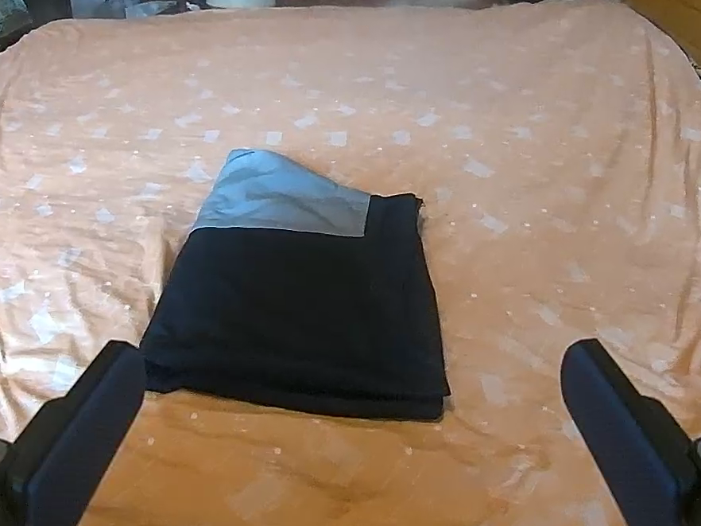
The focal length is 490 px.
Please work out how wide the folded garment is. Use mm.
about 262 mm

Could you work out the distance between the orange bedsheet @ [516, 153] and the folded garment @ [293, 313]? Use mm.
about 438 mm

